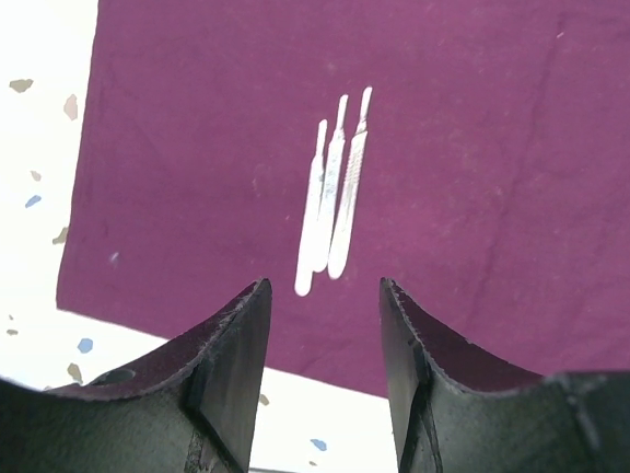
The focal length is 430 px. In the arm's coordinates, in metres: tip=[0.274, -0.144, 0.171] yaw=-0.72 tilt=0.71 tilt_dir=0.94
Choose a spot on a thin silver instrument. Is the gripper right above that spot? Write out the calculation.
Thin silver instrument: at (348, 202)
Spot straight below the gripper: (352, 219)
Gap right in the picture ≈ -0.003 m
Gap up in the picture ≈ 0.012 m
Picture right, in the arm's axes = (cos(yaw), sin(yaw)) = (cos(-0.72), sin(-0.72)) = (0.752, -0.659)
Picture up, in the arm's axes = (-sin(yaw), cos(yaw)) = (0.659, 0.752)
Move = gap right × picture right + gap up × picture up = -0.003 × (0.752, -0.659) + 0.012 × (0.659, 0.752) = (0.006, 0.011) m
Target = tip + move = (0.274, -0.144) + (0.006, 0.011) = (0.280, -0.133) m
Distance to move = √(0.006² + 0.011²) = 0.013 m
Lined up (within 0.02 m)? 0.013 < 0.02, so yes
